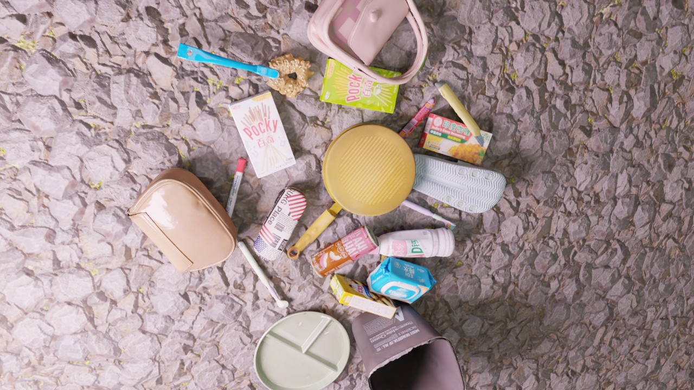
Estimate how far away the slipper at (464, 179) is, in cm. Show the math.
Opposite edges: (415, 171), (503, 193)
True size across the view: about 20.3 cm
Size in the image = sqrt((503 - 415)^2 + (193 - 171)^2) = 91 px
Focal length: about 500 px
Depth = focal length * true size / size in the image = 500 * 20.3 / 91 = 111.5 cm
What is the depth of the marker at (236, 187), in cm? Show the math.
Opposite edges: (243, 157), (228, 216)
True size across the view: about 12.3 cm
Size in the image = sqrt((243 - 228)^2 + (216 - 157)^2) = 61 px
Depth = focal length * true size / size in the image = 500 * 12.3 / 61 = 100.8 cm
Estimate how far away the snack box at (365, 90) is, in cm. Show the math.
Opposite edges: (322, 80), (397, 94)
True size across the view: about 15.5 cm
Size in the image = sqrt((397 - 322)^2 + (94 - 80)^2) = 76 px
Depth = focal length * true size / size in the image = 500 * 15.5 / 76 = 102.0 cm
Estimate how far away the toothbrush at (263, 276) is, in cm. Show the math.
Opposite edges: (237, 242), (286, 308)
True size across the view: about 17.8 cm
Size in the image = sqrt((286 - 237)^2 + (308 - 242)^2) = 82 px
Depth = focal length * true size / size in the image = 500 * 17.8 / 82 = 108.5 cm
